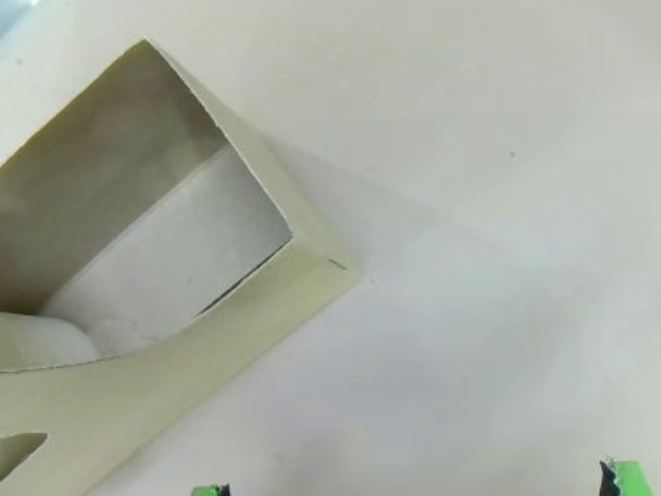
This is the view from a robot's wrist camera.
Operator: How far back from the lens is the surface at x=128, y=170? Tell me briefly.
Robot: 24.4 cm from the camera.
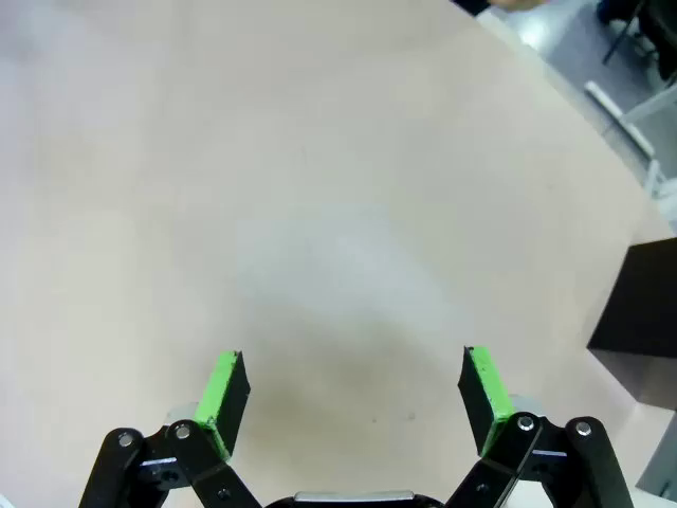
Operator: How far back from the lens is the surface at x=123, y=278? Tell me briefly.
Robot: 23.2 cm from the camera.
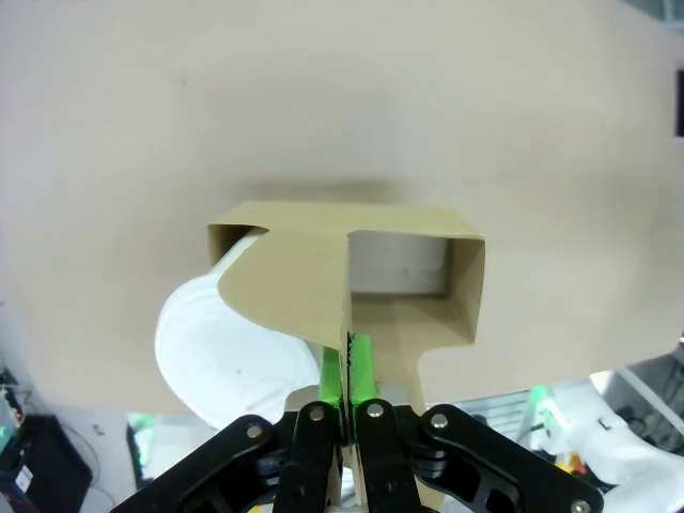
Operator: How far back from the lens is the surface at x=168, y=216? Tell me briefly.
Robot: 39.8 cm from the camera.
